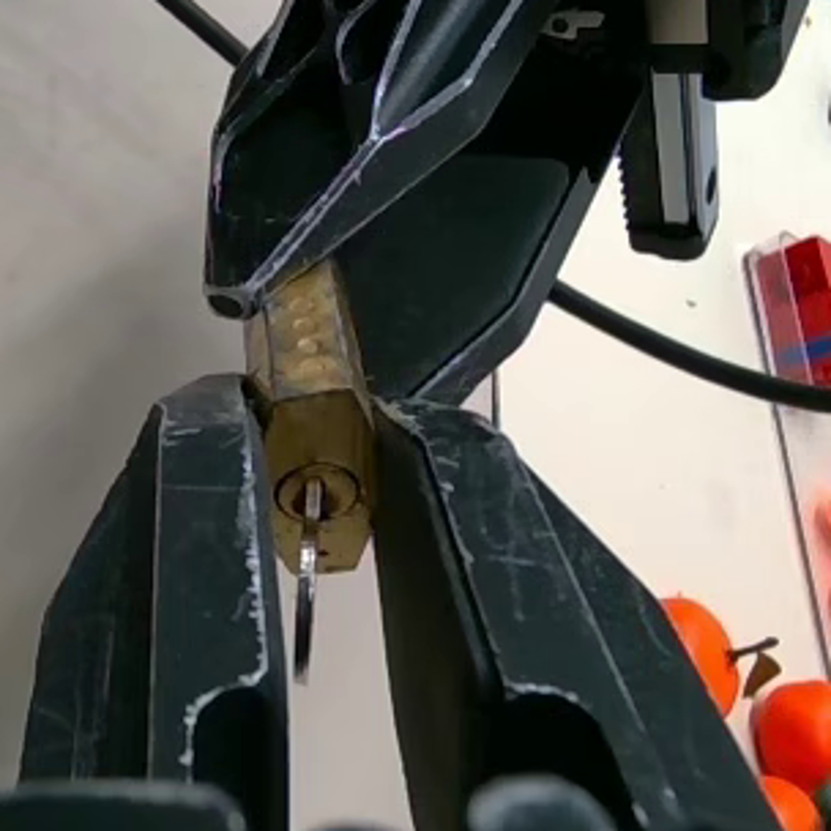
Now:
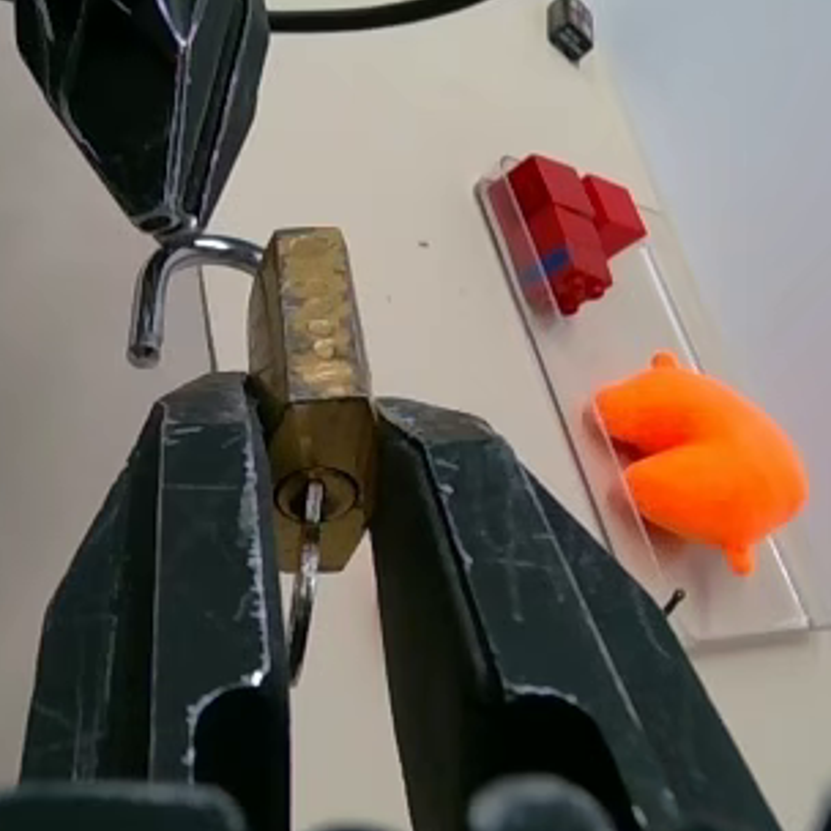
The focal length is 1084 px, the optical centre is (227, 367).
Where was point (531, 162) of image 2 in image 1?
[812, 243]
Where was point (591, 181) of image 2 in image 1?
out of view
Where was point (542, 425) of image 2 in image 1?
[775, 515]
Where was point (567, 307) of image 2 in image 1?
[823, 398]
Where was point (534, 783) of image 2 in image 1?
on the gripper
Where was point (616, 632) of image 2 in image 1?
on the gripper
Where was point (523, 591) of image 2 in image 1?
on the gripper
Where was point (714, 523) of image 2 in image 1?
out of view
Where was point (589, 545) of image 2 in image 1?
on the gripper
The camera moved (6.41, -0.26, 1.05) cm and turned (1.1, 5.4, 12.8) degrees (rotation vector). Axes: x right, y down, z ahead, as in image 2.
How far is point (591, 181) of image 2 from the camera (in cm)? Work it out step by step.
Match in image 1: out of view, so can't triangulate
Depth by eye ≈ 54.9 cm
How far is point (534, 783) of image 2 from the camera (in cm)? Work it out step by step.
Match in image 1: it moves with the camera, so can't triangulate
Depth by eye ≈ 6.2 cm
